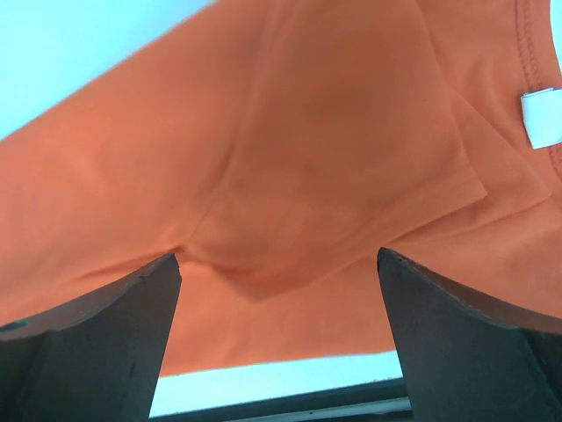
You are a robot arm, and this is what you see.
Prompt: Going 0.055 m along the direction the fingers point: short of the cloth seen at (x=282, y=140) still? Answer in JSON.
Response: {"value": true}

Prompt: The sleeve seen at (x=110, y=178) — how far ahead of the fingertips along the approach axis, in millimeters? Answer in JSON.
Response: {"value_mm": 99}

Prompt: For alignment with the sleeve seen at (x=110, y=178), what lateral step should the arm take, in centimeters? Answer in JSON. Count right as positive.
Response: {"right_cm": -12.5}

